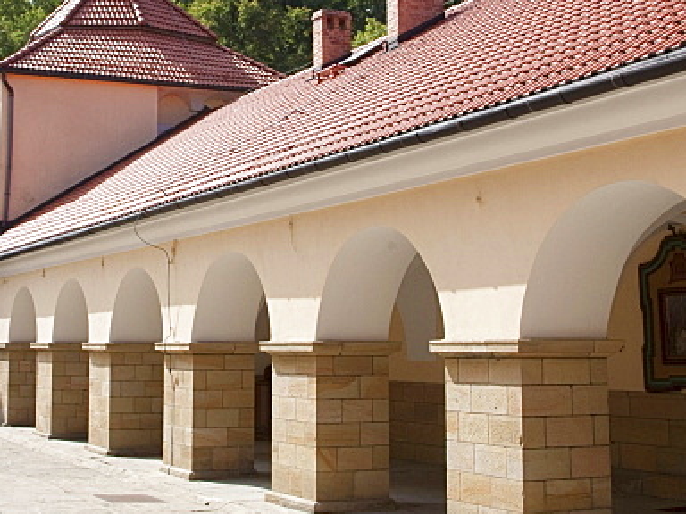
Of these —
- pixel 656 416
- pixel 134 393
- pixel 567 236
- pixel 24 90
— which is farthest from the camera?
pixel 24 90

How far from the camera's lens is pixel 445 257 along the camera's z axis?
10.3m

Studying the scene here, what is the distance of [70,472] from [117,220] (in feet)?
9.98

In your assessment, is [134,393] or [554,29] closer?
[554,29]

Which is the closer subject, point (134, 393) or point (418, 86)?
point (418, 86)

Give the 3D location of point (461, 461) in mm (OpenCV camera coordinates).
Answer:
(876, 1524, 10053)

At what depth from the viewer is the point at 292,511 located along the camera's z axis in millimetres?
12094

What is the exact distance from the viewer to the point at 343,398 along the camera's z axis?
12.0 metres

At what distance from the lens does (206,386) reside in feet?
48.1

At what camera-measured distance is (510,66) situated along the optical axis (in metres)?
10.4

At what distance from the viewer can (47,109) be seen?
26232 mm

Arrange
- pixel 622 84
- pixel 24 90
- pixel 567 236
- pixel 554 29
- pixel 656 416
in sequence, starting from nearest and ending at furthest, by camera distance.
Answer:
pixel 622 84 < pixel 567 236 < pixel 554 29 < pixel 656 416 < pixel 24 90

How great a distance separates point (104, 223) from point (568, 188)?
849cm

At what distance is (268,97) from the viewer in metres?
20.3

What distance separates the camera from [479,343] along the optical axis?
9.78 metres

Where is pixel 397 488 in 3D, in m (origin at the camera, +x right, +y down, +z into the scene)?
(0.56, 2.44, 14.17)

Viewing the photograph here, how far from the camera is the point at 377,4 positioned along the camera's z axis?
42.9 metres

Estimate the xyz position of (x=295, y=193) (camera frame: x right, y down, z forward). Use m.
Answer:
(-0.44, -0.59, 11.95)

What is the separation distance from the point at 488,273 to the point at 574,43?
1857 mm

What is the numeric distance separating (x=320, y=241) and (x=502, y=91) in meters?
3.10

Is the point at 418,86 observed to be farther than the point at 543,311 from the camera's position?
Yes

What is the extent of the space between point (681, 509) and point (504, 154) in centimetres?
494

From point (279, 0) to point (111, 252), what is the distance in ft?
89.2
